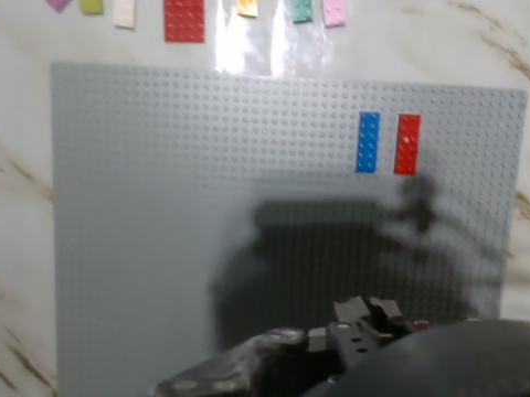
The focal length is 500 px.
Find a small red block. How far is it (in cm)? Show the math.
Position in the image: (186, 28)
Endpoints: (165, 21), (203, 21)
Span in the image = 203 - 165 = 38 px
Real span: about 3.0 cm
Distance = focal length * real span / span in the image = 500 * 3.0 / 38 = 39.5 cm
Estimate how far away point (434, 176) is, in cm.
41.7
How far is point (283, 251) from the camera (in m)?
0.42
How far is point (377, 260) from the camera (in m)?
0.43
